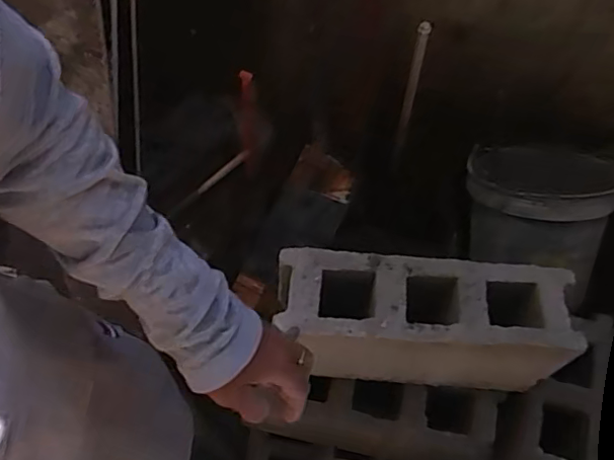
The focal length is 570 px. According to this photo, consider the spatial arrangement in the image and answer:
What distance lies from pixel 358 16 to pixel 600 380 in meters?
0.90

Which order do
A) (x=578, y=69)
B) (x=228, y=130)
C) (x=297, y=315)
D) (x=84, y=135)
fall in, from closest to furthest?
(x=84, y=135) < (x=297, y=315) < (x=578, y=69) < (x=228, y=130)

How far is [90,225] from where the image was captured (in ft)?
1.24

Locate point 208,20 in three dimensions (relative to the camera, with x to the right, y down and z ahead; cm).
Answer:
(-24.6, -52.2, 142.8)

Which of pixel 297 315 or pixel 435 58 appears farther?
pixel 435 58

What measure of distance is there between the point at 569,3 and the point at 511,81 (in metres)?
0.25

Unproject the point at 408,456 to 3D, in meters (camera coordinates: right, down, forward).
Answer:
(0.175, 0.390, 0.986)

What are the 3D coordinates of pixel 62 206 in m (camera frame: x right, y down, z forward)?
(-0.154, -0.015, 0.361)

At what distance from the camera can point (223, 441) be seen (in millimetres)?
1120

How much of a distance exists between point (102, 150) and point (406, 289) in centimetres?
47.5

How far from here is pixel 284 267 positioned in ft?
2.50

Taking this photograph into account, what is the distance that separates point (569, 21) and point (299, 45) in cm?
61.6

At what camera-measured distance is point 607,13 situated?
1208mm

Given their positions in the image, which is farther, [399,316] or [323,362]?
[323,362]

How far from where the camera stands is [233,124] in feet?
5.09

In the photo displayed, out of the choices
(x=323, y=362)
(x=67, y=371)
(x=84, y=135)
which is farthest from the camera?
(x=323, y=362)

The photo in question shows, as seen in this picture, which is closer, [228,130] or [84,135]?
[84,135]

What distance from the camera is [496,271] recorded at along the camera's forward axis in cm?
78.1

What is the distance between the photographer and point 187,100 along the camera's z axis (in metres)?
1.57

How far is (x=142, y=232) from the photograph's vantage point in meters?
0.41

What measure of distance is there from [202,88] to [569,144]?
0.95m

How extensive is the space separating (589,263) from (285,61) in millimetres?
869

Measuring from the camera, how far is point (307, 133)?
1607mm
